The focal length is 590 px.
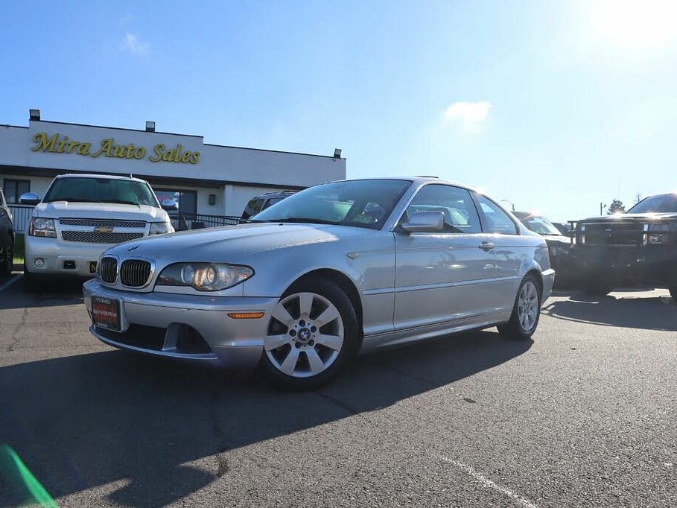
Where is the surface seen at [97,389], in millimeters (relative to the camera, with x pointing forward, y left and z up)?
(3681, 1504, -850)

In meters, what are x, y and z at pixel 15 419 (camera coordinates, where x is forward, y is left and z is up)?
(3.10, 1.71, -0.87)

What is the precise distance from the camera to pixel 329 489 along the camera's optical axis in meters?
2.44

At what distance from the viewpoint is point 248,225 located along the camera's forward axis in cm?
456

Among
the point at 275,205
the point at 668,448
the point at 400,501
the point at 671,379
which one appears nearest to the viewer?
the point at 400,501

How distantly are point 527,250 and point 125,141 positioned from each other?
924 inches

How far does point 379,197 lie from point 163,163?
23.5 metres

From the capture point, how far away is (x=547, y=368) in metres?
4.72

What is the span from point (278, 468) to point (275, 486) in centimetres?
18

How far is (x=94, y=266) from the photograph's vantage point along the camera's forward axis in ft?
24.7

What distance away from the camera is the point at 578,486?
2.56m

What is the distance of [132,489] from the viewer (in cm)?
236

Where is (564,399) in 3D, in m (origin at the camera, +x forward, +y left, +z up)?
(3.84, -1.46, -0.94)

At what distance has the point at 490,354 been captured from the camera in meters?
5.22

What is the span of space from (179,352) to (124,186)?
20.8ft

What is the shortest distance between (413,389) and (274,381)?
3.20 ft

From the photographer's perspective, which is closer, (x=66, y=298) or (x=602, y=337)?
(x=602, y=337)

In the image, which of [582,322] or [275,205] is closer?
[275,205]

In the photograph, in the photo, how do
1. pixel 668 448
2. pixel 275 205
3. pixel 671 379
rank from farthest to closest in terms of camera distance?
pixel 275 205, pixel 671 379, pixel 668 448

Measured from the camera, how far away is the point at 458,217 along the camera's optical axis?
5244 millimetres

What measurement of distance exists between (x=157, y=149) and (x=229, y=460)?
83.7 feet

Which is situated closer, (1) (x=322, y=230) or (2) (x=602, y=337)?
(1) (x=322, y=230)

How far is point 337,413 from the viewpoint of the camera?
3406 millimetres
